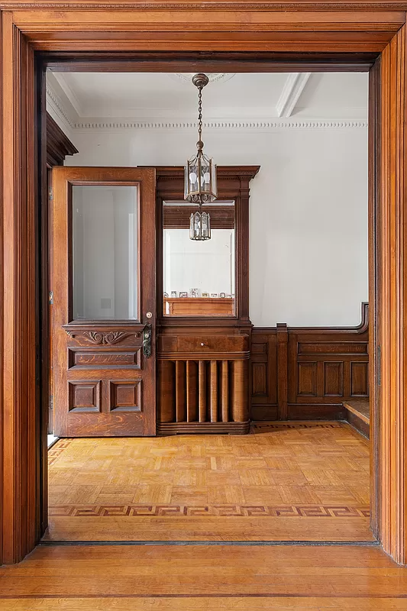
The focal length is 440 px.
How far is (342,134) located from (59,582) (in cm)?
393

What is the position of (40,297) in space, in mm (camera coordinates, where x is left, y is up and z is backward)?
(726, 36, -1960)

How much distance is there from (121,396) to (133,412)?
0.53ft

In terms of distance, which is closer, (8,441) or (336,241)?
(8,441)

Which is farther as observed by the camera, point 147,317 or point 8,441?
point 147,317

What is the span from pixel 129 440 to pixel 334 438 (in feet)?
5.25

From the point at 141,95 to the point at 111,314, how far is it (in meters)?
1.83

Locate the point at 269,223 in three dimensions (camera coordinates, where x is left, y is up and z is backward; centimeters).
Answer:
(-60, 74, -399)

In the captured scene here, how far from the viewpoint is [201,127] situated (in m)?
3.98

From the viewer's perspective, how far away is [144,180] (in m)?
3.53

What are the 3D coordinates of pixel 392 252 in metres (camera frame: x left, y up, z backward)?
(-0.78, 0.22, -1.82)

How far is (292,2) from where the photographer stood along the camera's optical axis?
173 centimetres

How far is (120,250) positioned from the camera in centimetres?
365

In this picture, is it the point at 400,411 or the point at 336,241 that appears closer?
the point at 400,411

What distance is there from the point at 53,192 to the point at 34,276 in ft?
6.12

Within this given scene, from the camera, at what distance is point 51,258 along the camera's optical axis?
3604 mm

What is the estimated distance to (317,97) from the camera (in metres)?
3.69

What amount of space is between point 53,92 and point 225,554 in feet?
11.0

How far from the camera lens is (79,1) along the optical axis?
172 cm

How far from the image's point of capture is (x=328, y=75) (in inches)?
130

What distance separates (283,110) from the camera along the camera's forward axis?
3.82 meters
